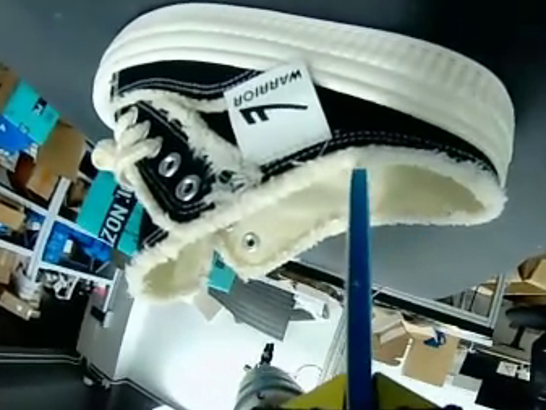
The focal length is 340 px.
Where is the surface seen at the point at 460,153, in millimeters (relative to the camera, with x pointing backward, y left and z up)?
(-109, -66, 20)

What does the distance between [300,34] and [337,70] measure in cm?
2.6

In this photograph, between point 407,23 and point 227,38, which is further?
point 227,38

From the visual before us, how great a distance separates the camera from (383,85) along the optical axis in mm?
116

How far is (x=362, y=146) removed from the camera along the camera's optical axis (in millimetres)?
114

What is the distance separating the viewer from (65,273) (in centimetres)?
296.9

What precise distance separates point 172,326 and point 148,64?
12.891 ft

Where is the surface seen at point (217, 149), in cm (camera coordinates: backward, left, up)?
(-13.3, 2.2, 2.2)

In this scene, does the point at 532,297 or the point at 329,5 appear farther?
the point at 532,297

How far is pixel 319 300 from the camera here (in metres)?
1.61

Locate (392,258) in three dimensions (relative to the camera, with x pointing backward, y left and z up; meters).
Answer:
(-0.467, -0.173, -0.077)

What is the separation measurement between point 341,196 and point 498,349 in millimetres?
2932

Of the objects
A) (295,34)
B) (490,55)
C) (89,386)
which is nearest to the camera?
(490,55)

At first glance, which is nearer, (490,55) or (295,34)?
(490,55)

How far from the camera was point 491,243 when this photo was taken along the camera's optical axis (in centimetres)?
25.8

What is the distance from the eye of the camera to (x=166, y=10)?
160 mm

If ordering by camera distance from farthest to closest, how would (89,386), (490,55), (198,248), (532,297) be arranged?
1. (89,386)
2. (532,297)
3. (198,248)
4. (490,55)

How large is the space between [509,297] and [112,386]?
448.6 centimetres

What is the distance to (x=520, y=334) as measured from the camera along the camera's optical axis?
2.06 meters

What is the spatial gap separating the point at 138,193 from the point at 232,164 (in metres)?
0.05

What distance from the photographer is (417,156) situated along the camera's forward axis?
110mm

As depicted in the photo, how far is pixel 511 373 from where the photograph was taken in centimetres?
226.9

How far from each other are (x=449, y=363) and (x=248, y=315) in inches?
84.22
